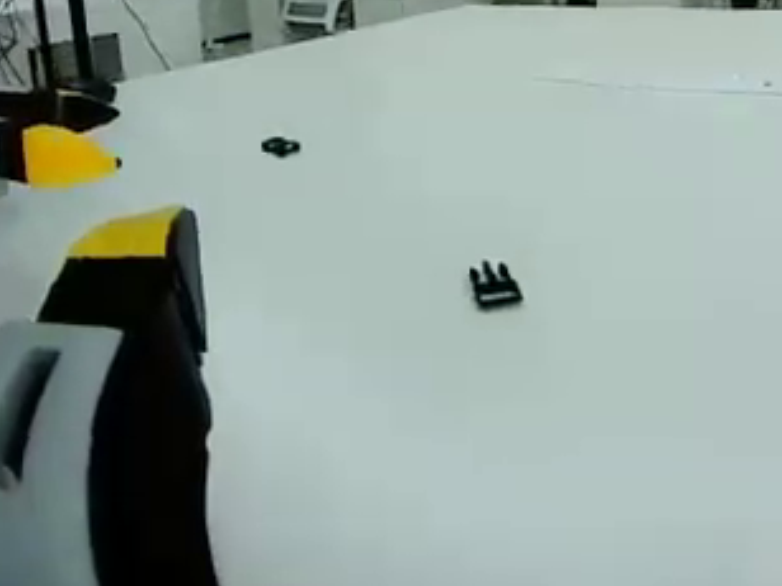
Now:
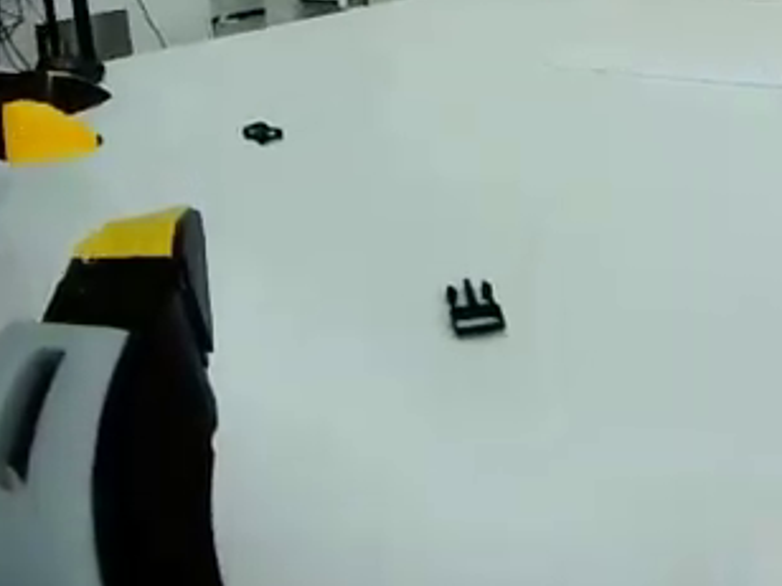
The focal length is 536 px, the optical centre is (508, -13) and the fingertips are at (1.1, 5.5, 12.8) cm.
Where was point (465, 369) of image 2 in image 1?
[469, 368]
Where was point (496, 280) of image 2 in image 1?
[510, 265]
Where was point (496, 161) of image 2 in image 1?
[500, 165]
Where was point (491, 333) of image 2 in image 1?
[509, 306]
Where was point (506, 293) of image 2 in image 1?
[520, 277]
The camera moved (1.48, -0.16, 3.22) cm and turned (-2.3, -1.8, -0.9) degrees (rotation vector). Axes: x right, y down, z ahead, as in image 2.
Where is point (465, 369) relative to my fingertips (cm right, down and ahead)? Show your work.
Match in image 1: (469, 368)
Lens distortion: too large to triangulate
Estimated depth: about 15.5 cm
Right of the camera: about -1.5 cm
Down from the camera: about 13.7 cm
From the fingertips = (right, down, depth) - fingertips = (-1.5, 13.7, 15.5) - (1.1, 5.5, 12.8) = (-2.6, 8.2, 2.7) cm
Between the fingers? no
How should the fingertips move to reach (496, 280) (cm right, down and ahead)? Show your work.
Match in image 1: (510, 265)
Lens distortion: large, but it has little effect on this depth
With the camera's turn undone = (510, 265) rotated by (2.3, 1.8, 0.9) degrees = (523, 238)
Disparity in y = 238 - 280 = -42 px
Pixels from centre = 238 - (-13) = 251 px
Depth = (focal length * move down - pixels from centre * move ahead) / disparity = (536 * (-0.16) - 251 * 3.22) / (-42) = (-85.76 - 808.22) / (-42) = -893.98 / (-42) = 21.3 cm
Right of the camera: about -0.6 cm
Down from the camera: about 13.1 cm
From the fingertips = (right, down, depth) - fingertips = (-0.6, 13.1, 21.3) - (1.1, 5.5, 12.8) = (-1.7, 7.6, 8.5) cm
Between the fingers? no
